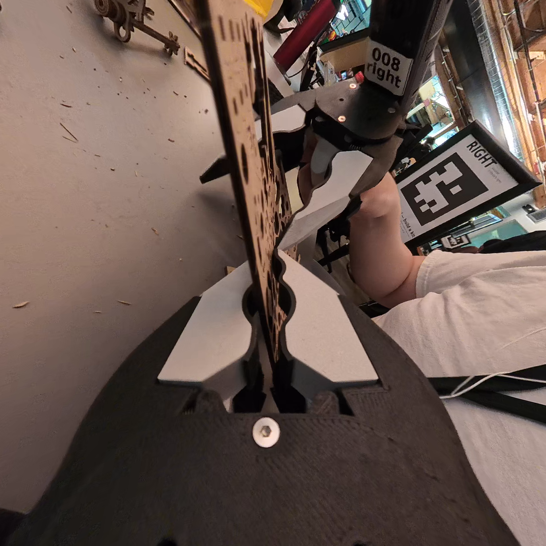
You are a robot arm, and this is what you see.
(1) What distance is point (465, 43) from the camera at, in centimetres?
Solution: Around 422.7 centimetres.
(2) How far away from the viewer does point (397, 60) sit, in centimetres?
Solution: Around 16.0 centimetres.
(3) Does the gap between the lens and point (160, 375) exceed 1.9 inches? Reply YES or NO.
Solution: YES.
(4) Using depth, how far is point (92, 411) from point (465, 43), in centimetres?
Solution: Around 696.6 centimetres.
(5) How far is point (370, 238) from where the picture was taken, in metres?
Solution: Around 0.344 metres.
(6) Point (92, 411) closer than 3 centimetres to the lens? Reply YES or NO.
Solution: NO.
